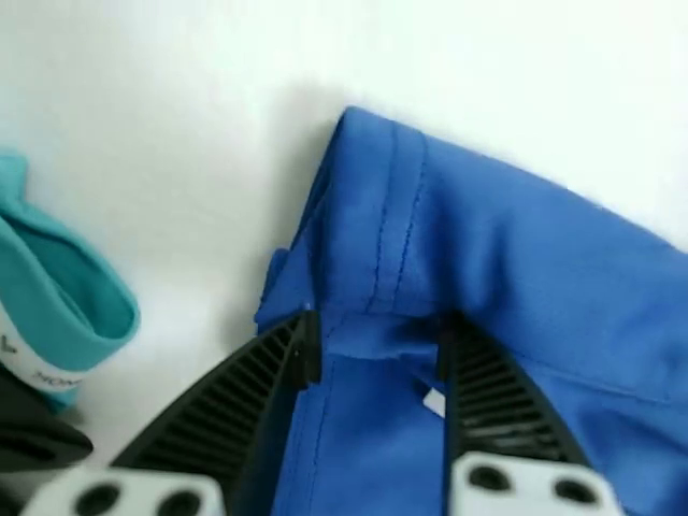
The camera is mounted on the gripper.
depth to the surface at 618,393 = 13 centimetres
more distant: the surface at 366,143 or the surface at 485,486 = the surface at 366,143
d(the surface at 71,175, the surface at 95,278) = 3 centimetres
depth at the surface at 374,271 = 12 centimetres
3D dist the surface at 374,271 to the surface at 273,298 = 3 centimetres
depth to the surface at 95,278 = 14 centimetres
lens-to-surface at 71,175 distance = 13 centimetres
